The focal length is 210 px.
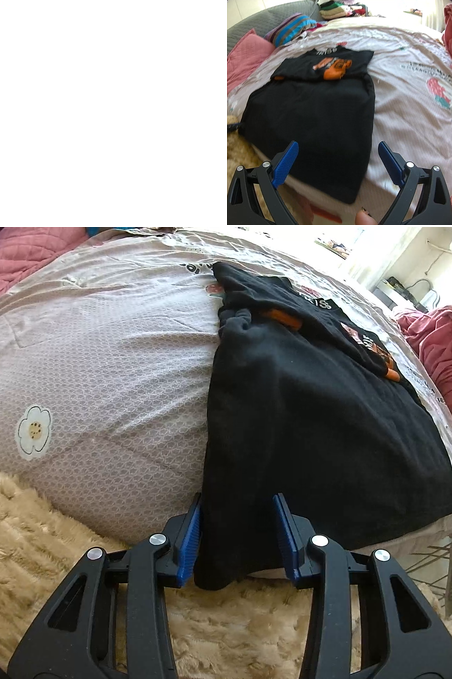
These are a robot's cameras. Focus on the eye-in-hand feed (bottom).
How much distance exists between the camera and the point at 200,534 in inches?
4.05

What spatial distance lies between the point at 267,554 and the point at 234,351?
0.127 meters

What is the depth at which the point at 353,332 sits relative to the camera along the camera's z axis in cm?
29.5

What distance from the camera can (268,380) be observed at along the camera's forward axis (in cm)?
12.7

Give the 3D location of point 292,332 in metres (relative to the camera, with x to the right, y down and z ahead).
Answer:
(0.072, -0.133, 0.200)

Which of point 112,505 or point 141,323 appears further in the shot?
point 141,323

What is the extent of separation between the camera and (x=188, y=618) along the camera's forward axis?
0.088 metres

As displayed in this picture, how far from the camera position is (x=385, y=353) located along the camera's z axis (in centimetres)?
29.3

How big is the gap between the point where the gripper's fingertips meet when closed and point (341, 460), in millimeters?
82

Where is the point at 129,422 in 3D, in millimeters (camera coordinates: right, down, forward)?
(-57, -17, 117)

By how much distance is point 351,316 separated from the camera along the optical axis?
41.8 cm

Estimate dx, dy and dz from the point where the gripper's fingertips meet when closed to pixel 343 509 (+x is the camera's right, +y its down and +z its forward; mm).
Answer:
(78, 10, 4)

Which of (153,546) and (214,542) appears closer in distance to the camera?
(153,546)

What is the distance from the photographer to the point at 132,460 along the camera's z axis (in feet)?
0.372

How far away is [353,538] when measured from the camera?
0.440 ft

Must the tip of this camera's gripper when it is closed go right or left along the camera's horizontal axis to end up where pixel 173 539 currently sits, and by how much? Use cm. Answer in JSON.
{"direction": "left", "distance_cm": 2.8}

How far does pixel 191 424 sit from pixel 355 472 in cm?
12.6

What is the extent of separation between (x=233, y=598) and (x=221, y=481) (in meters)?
0.076

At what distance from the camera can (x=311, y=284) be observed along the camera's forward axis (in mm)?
442

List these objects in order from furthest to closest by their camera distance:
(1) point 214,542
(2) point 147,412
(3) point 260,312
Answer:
(3) point 260,312 > (2) point 147,412 > (1) point 214,542

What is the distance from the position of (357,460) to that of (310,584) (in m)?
0.118

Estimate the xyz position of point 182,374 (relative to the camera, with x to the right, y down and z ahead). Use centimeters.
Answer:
(-3.1, -5.4, 13.9)

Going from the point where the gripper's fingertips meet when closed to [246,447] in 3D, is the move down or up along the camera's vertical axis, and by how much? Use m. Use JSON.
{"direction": "up", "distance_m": 0.035}

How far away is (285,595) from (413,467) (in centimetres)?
19.3

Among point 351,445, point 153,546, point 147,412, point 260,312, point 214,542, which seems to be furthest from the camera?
point 260,312

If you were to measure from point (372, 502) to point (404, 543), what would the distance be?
84 millimetres

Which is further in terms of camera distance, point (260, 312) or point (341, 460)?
point (260, 312)
